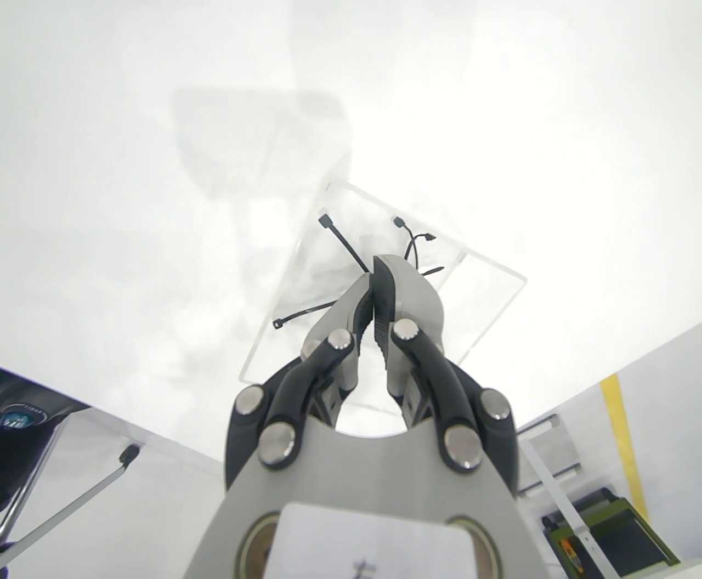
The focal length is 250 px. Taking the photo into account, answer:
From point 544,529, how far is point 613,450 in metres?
0.99

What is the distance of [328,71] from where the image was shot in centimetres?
10.0

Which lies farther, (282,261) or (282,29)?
(282,261)

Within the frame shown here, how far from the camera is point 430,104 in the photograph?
11.0 cm

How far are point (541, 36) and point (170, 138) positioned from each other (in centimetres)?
16.3

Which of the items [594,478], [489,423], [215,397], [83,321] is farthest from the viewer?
[594,478]

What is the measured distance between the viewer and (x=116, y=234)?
11.3cm

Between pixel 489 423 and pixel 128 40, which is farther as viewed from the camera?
pixel 128 40

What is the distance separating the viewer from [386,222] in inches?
5.12

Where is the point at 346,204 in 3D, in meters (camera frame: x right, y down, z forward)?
(-0.013, -0.033, 0.123)

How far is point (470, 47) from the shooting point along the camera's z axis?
0.10 metres

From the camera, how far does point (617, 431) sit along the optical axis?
1.57 metres

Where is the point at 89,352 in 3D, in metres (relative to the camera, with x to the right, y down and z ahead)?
(-0.156, 0.045, 0.135)

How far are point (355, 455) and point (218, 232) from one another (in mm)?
114

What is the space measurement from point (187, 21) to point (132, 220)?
8.3 cm

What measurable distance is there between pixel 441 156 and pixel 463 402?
10.7cm

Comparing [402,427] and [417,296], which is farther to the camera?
[402,427]

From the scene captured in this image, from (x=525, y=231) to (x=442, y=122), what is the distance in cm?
8.0

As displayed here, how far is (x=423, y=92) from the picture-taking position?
0.11 meters

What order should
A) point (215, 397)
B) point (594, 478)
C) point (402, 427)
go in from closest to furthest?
point (215, 397) < point (402, 427) < point (594, 478)

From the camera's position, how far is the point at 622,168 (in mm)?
137

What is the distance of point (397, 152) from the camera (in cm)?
11.6

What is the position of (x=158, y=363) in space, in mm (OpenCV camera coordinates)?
(-126, 55, 145)
